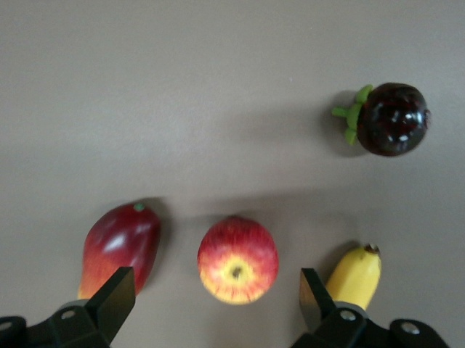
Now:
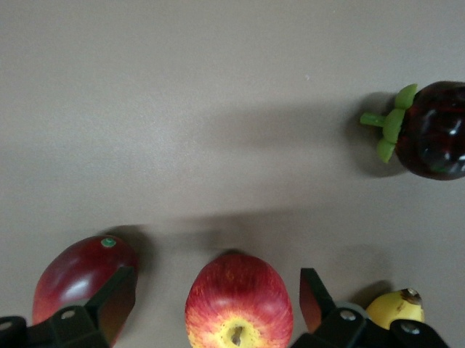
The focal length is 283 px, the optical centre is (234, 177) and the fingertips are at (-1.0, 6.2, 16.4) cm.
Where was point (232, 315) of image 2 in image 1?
[232, 257]
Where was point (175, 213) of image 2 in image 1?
[188, 187]
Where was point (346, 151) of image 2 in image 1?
[322, 137]
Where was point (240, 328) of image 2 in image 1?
[239, 269]
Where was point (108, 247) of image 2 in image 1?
[138, 211]
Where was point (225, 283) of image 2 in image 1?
[227, 234]
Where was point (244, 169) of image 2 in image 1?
[242, 152]
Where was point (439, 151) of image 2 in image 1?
[385, 135]
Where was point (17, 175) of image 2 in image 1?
[64, 158]
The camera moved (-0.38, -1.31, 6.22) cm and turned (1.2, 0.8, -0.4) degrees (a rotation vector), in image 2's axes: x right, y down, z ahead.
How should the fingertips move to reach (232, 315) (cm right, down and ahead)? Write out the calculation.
In image 1: (232, 257)
Lens distortion: small
Without the rotation = (232, 257) rotated by (-1.2, -0.8, 0.4) degrees = (227, 263)
Parallax in y = 263 - 315 = -52 px
Pixels from centre = 263 - 177 = 86 px
Depth = (focal length * move down - pixels from centre * move ahead) / parallax = (283 * (-1.31) - 86 * 6.22) / (-52) = (-370.73 - 534.92) / (-52) = -905.65 / (-52) = 17.4 cm
Right of the camera = (x - centre x) * depth / focal length = (232 - 234) * 17.4 / 283 = -0.1 cm
Down from the camera = (y - centre y) * depth / focal length = (315 - 177) * 17.4 / 283 = 8.5 cm
From the fingertips = (right, down, depth) - fingertips = (-0.1, 8.5, 17.4) - (-1.0, 6.2, 16.4) = (0.9, 2.3, 1.0) cm
Is that point where the fingertips would close? no
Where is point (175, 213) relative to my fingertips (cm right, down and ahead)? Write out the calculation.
In image 1: (188, 187)
Lens distortion: small
Without the rotation = (188, 187) rotated by (-1.2, -0.8, 0.4) degrees = (184, 193)
Parallax in y = 193 - 213 = -20 px
Pixels from centre = 193 - 177 = 16 px
Depth = (focal length * move down - pixels from centre * move ahead) / parallax = (283 * (-1.31) - 16 * 6.22) / (-20) = (-370.73 - 99.52) / (-20) = -470.25 / (-20) = 23.5 cm
Right of the camera = (x - centre x) * depth / focal length = (175 - 234) * 23.5 / 283 = -4.9 cm
Down from the camera = (y - centre y) * depth / focal length = (213 - 177) * 23.5 / 283 = 3.0 cm
From the fingertips = (right, down, depth) - fingertips = (-4.9, 3.0, 23.5) - (-1.0, 6.2, 16.4) = (-3.9, -3.2, 7.1) cm
Is that point where the fingertips would close? no
